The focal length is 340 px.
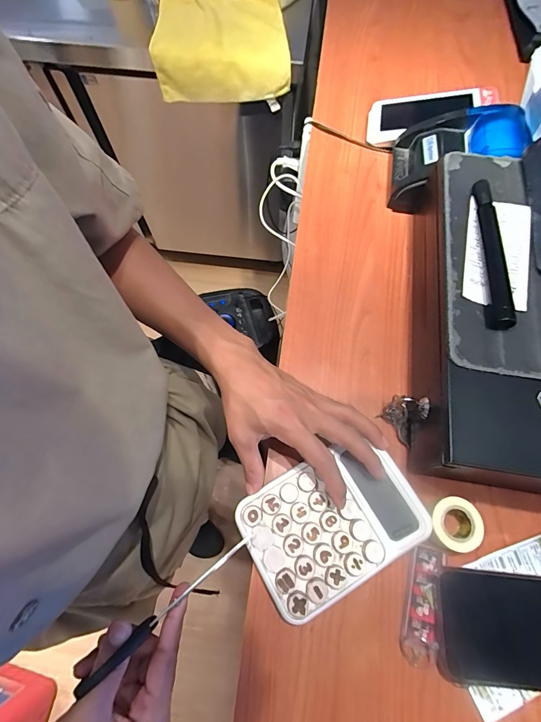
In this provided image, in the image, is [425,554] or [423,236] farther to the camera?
[423,236]

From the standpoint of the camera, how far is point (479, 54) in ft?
1.95

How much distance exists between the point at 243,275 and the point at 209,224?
0.893 ft

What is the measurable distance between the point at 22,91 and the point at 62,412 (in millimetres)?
175

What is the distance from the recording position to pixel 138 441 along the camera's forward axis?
0.863ft

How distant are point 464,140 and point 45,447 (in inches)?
22.65

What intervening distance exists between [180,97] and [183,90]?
2.0 centimetres

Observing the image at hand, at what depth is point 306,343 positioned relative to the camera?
16.01 inches

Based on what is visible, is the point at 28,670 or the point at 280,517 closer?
the point at 280,517

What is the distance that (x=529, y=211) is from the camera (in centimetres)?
34.1

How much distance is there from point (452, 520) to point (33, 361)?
37.4 cm

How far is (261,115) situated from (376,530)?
0.98 meters

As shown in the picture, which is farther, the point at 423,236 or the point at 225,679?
the point at 225,679

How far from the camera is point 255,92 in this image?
2.363ft

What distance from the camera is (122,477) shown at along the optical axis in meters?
0.25

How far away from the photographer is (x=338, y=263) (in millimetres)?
439

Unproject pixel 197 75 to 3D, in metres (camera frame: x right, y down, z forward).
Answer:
(-0.153, -0.596, 0.717)

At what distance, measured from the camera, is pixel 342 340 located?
1.319ft

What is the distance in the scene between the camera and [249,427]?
311 mm

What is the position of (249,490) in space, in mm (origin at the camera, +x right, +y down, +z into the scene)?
(-20, 120, 320)

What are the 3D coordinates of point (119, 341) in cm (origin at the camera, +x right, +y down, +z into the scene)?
(-10.8, -1.4, 24.5)

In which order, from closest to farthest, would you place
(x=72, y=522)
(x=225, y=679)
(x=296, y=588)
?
1. (x=72, y=522)
2. (x=296, y=588)
3. (x=225, y=679)

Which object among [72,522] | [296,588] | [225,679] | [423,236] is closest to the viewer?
[72,522]
